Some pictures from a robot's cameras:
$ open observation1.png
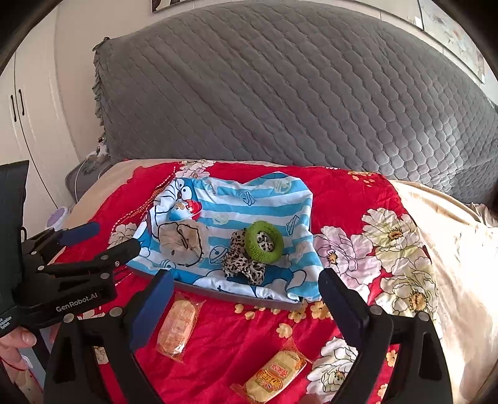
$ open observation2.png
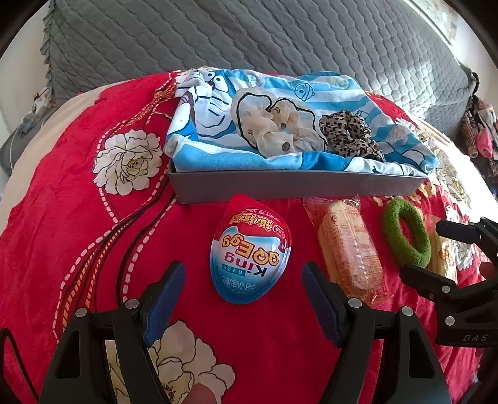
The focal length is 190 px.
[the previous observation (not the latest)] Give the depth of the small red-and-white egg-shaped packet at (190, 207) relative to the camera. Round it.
Approx. 36 cm

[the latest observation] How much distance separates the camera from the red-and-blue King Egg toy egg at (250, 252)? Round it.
Approx. 11 cm

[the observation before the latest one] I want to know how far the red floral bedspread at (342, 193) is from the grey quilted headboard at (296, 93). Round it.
Approx. 32 cm

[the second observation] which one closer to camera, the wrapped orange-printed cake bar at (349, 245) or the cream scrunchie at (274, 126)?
The wrapped orange-printed cake bar

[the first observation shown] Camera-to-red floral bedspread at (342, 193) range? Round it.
Approx. 40 cm

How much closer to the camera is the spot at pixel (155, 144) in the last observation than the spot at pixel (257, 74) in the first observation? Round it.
23 cm

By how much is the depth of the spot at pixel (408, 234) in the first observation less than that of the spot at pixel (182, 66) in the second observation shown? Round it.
12 cm

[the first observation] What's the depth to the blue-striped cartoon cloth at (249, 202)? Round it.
Approx. 40 cm

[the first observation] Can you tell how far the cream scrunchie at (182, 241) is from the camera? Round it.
Approx. 31 cm

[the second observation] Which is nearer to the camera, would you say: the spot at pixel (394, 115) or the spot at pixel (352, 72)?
The spot at pixel (394, 115)

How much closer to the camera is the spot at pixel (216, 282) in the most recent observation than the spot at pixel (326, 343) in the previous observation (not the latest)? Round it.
8 cm

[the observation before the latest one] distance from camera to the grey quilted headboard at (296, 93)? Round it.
Approx. 45 cm

